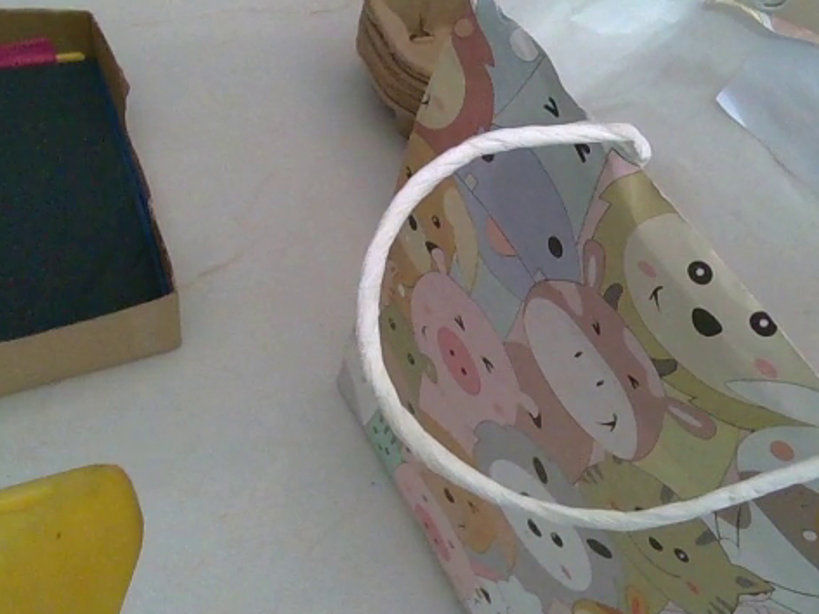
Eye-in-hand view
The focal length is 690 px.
the bag near <601, 429> distance along gripper axis: 8.2 cm
the bag near <601, 429> horizontal side vs hand: right
